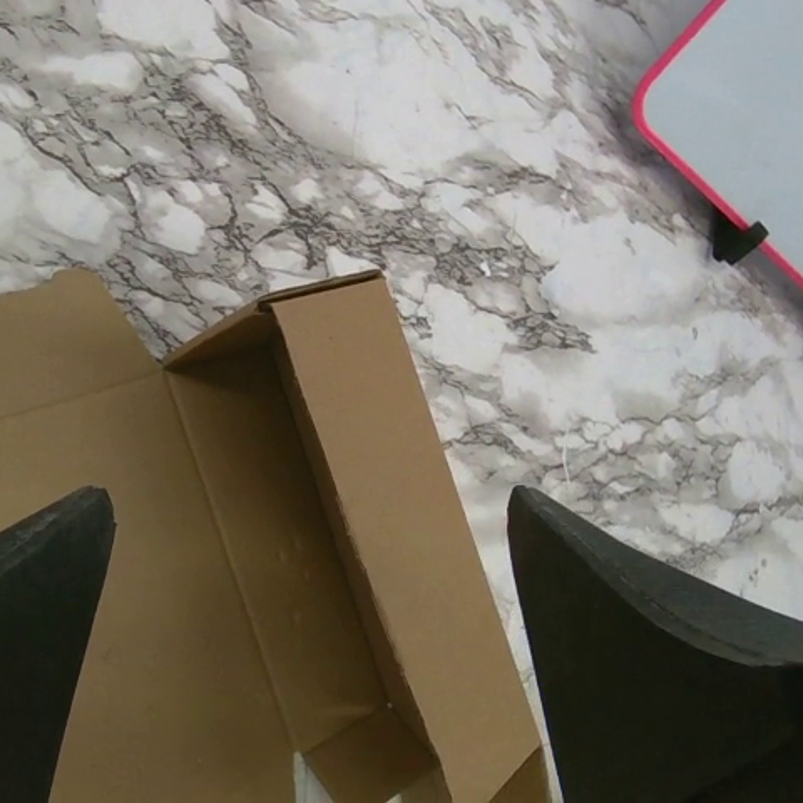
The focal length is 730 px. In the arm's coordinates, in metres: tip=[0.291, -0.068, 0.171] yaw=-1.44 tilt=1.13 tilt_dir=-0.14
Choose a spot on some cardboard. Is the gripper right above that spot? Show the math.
Cardboard: pixel (298, 634)
Where the gripper would land: (120, 523)
Error right in the image ≈ 0.080 m
Error up in the image ≈ -0.047 m
Image right, in the arm's axes = (cos(yaw), sin(yaw)) = (cos(-1.44), sin(-1.44)) = (0.130, -0.991)
Image up, in the arm's axes = (-sin(yaw), cos(yaw)) = (0.991, 0.130)
Move = error right × image right + error up × image up = 0.080 × (0.130, -0.991) + (-0.047) × (0.991, 0.130) = (-0.036, -0.085) m
New position = tip + move = (0.291, -0.068) + (-0.036, -0.085) = (0.255, -0.153) m
Length of the move = √((-0.036)² + (-0.085)²) = 0.092 m
Lined up (within 0.02 m)? 0.092 ≥ 0.02, so no
